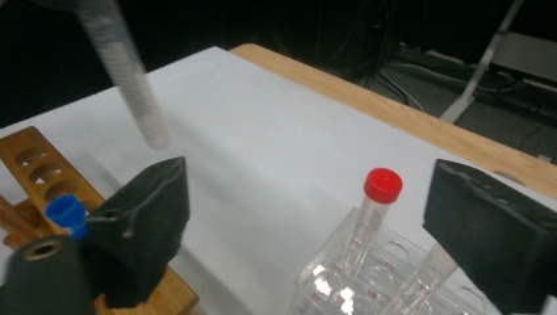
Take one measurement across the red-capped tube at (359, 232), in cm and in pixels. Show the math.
Actual size ≈ 7.2 cm
Opposite edges: (342, 267), (390, 169)
Apparent size = √((390 − 342)² + (267 − 169)²) = 109 px
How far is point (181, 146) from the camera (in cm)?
37.6
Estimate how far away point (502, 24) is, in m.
1.27
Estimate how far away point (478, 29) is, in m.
1.75
